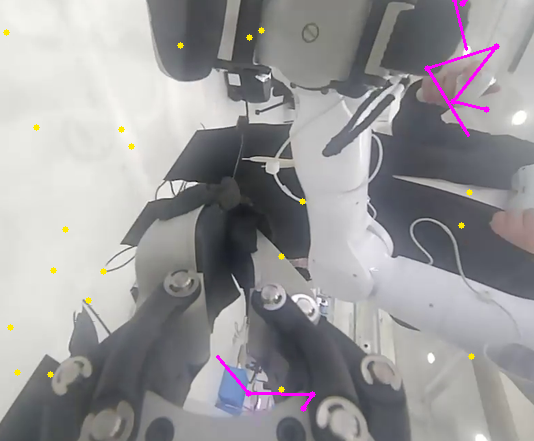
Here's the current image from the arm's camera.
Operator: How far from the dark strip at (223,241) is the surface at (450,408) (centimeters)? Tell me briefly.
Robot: Roughly 517.0 cm in a straight line.
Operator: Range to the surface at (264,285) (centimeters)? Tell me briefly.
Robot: 9.6 cm.
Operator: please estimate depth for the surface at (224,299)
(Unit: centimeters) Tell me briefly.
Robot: Approximately 12.2 cm.
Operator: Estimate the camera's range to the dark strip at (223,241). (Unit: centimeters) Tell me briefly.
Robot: Maybe 12.2 cm.
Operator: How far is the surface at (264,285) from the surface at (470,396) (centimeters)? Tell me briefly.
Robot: Around 521.8 cm.
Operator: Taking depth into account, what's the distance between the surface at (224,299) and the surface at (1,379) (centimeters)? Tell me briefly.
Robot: approx 24.3 cm
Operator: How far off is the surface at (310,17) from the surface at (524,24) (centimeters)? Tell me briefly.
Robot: I get 656.7 cm.
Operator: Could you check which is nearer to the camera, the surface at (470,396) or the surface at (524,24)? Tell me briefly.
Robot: I'd say the surface at (470,396).
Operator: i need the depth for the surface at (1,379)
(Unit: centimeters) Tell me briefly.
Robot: Roughly 22.5 cm from the viewpoint.
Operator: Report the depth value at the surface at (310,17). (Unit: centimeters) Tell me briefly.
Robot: The surface at (310,17) sits about 15.3 cm away.
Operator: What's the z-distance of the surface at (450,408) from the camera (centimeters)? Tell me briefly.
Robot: 414.1 cm from the camera.
